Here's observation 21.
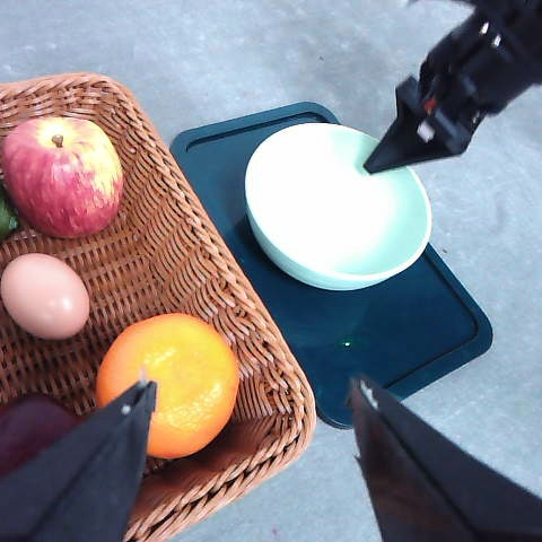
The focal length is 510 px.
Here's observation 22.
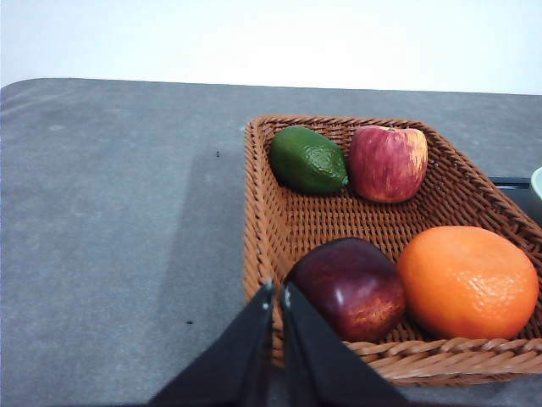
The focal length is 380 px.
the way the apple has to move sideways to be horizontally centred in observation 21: right.
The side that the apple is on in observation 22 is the right.
